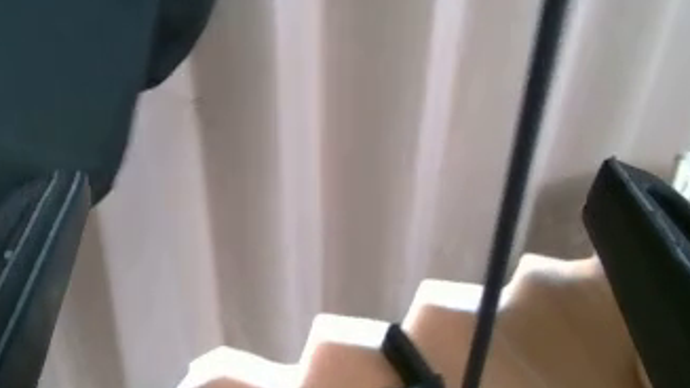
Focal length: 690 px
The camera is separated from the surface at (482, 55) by 40 inches.
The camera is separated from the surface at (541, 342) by 46 inches.
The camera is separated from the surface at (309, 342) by 45 inches.
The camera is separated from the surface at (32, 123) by 15 inches.
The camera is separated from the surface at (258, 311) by 40 inches.
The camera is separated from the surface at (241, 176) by 34 inches.
